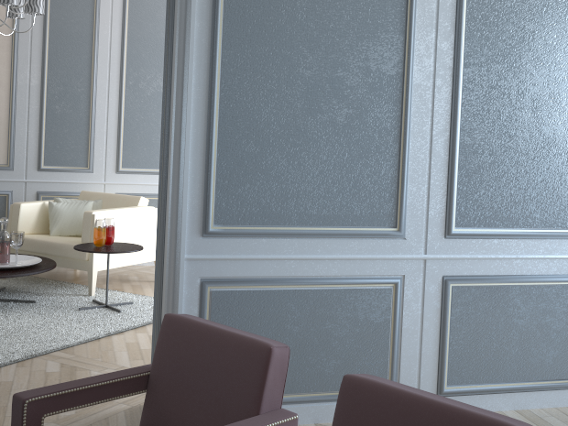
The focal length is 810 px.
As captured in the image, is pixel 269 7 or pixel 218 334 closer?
pixel 218 334

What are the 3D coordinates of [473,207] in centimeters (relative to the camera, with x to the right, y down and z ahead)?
(79, -2, 336)

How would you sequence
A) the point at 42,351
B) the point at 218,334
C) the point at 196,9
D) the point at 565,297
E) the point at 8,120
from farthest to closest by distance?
the point at 8,120
the point at 42,351
the point at 565,297
the point at 196,9
the point at 218,334

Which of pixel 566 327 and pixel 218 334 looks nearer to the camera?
pixel 218 334

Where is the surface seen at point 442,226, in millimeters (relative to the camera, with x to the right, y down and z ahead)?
(652, 57, 3332)

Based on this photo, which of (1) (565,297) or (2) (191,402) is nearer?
(2) (191,402)

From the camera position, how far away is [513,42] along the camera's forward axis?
3323 millimetres

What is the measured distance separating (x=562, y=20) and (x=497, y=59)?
357 mm

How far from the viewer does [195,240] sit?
10.1 feet

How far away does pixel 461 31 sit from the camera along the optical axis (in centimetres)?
324

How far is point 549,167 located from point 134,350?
2245 millimetres

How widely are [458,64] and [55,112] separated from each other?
401 cm

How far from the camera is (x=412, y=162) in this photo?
3270 millimetres

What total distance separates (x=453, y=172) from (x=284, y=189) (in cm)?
72

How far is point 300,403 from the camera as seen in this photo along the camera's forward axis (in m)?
3.27

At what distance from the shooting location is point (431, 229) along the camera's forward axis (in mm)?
3322

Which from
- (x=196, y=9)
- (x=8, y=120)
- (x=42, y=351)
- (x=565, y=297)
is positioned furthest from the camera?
(x=8, y=120)

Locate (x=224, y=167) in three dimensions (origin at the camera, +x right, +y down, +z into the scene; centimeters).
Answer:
(-22, -17, 308)

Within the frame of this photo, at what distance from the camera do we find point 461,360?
342 cm

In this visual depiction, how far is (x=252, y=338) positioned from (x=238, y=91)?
125 cm

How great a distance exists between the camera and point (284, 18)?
3075 millimetres

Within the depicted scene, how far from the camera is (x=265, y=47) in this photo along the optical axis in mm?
3070

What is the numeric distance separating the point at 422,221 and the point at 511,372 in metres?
0.78
